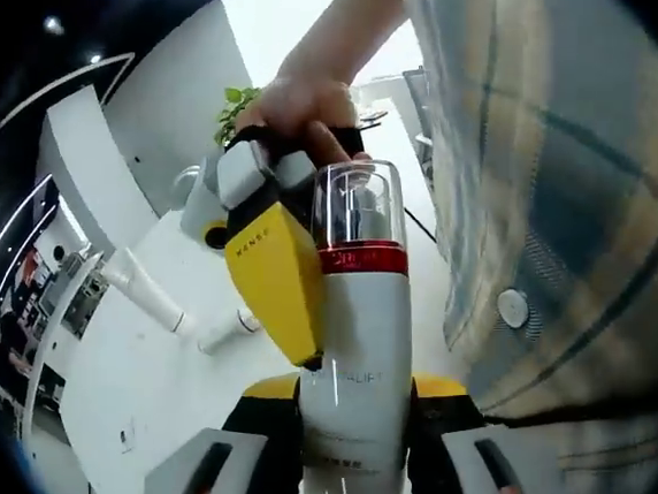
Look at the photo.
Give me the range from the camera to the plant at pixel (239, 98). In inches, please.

35.6 in

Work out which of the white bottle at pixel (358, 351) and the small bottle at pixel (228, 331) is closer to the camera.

the white bottle

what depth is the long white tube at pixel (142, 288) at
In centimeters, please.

27.2 cm

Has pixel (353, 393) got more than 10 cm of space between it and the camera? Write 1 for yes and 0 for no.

0

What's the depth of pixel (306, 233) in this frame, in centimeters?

8.3 cm

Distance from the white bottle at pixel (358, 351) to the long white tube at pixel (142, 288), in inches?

13.7 in

